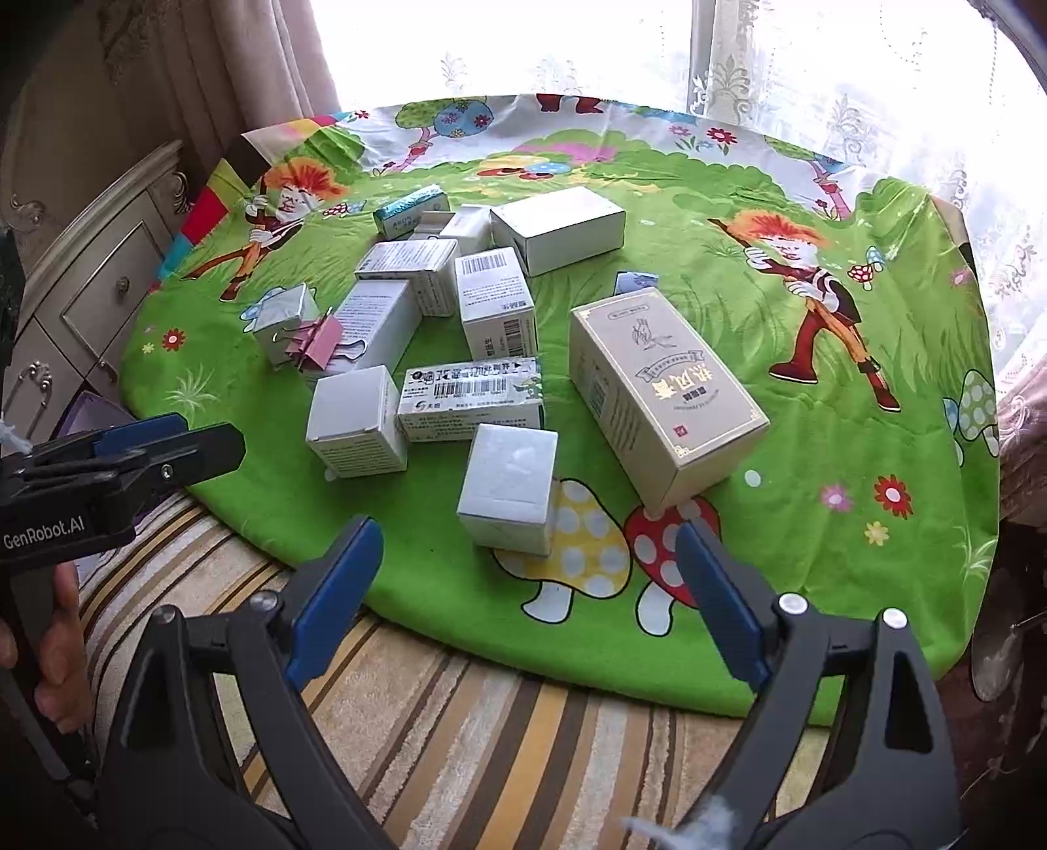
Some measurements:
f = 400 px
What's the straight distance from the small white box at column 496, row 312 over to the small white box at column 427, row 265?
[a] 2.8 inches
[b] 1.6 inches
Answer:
[a] 2.8 inches
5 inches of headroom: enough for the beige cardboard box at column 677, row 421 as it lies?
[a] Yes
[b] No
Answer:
[a] Yes
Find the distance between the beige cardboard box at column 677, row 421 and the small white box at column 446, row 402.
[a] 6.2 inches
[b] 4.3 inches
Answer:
[b] 4.3 inches
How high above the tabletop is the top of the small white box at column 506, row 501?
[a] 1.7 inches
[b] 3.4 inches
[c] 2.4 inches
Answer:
[a] 1.7 inches
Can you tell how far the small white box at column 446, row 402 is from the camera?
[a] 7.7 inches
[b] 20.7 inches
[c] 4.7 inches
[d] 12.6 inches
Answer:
[a] 7.7 inches
